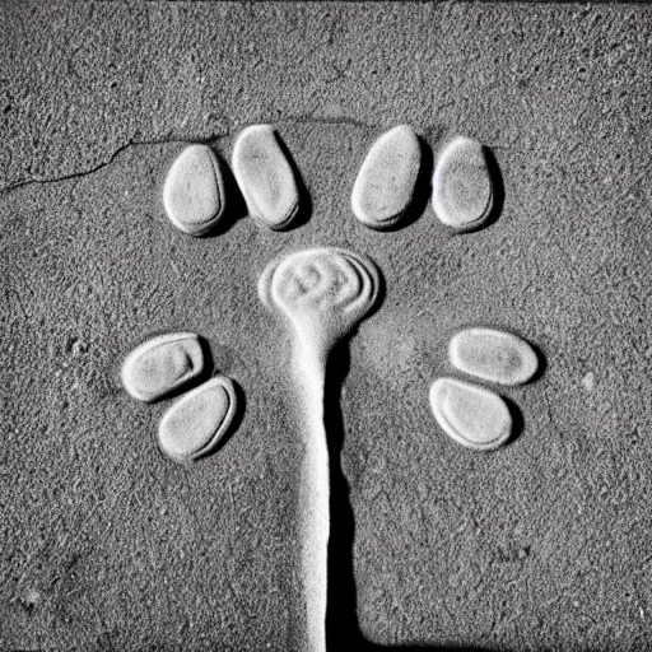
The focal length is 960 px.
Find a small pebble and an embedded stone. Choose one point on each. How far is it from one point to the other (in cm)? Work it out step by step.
Small pebble: pixel (265, 177), depth ≈ 44.5 cm
Embedded stone: pixel (387, 178), depth ≈ 44.5 cm
Gap across the image ≈ 5.6 cm
Depth gap = 44.5 - 44.5 = 0.0 cm
Distance = sqrt(gap across the image^2 + depth gap^2) = sqrt(5.6^2 + 0.0^2) = 5.6 cm
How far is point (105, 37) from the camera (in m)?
0.454
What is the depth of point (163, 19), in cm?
45.4
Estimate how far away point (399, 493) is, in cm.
44.7
